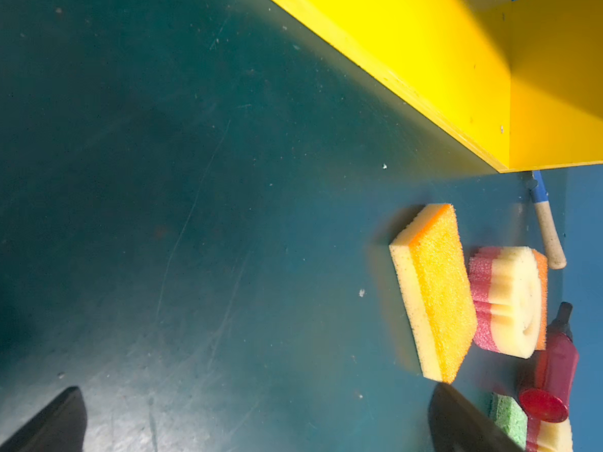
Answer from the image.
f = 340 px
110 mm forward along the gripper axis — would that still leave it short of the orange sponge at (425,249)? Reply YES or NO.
YES.
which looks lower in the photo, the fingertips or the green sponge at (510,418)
In the photo, the green sponge at (510,418) appears lower than the fingertips.
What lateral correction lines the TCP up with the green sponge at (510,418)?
I'd say 275 mm to the right.
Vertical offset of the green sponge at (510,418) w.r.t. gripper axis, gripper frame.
Go 264 mm down.
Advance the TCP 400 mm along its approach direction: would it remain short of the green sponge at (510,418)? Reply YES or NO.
NO.
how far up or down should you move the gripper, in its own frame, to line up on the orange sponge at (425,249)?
Shift 48 mm down.
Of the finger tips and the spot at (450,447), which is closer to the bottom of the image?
The spot at (450,447) is nearer the bottom of the image than the finger tips.
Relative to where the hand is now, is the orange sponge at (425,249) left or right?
Pretty sure it's right.
